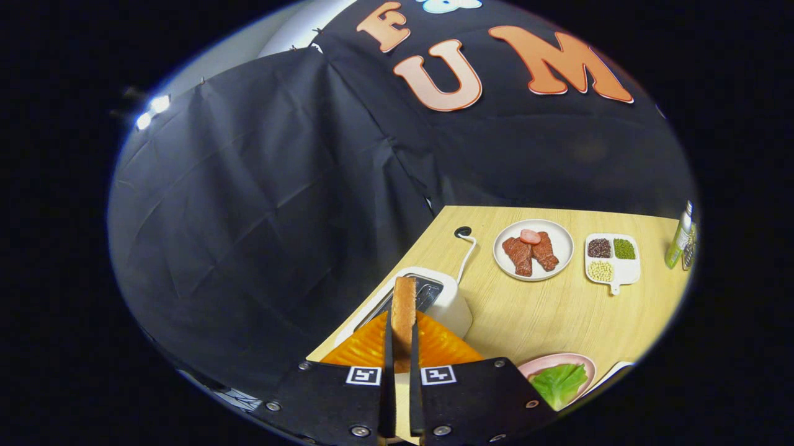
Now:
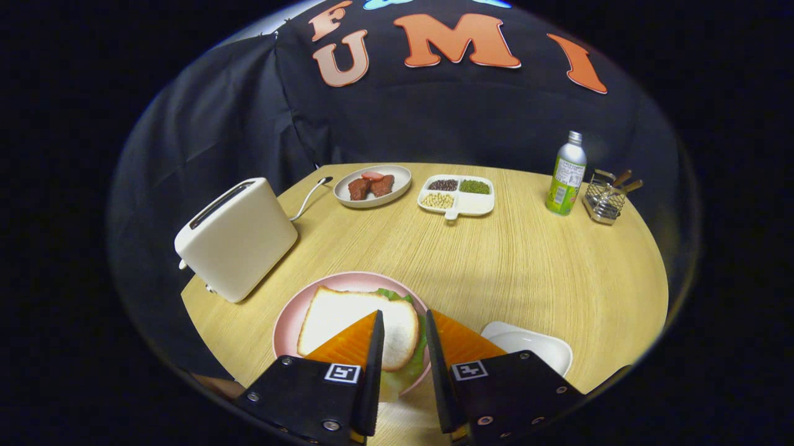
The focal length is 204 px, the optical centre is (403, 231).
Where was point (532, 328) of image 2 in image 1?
out of view
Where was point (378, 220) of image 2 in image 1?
[551, 295]
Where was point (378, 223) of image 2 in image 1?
[552, 298]
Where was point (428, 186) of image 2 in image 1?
[588, 251]
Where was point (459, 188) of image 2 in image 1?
[614, 253]
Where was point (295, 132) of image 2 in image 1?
[399, 164]
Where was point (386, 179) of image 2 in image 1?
[543, 240]
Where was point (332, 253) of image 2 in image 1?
[517, 336]
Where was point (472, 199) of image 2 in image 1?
[626, 266]
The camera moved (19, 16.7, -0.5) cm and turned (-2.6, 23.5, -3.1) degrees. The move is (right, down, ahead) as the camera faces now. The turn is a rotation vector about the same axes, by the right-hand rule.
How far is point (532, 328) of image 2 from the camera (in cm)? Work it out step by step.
In image 1: out of view, so can't triangulate
Estimated depth ≈ 18.3 cm
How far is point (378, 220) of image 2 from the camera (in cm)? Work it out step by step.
In image 1: (551, 295)
Lens distortion: too large to triangulate
Estimated depth ≈ 40.2 cm
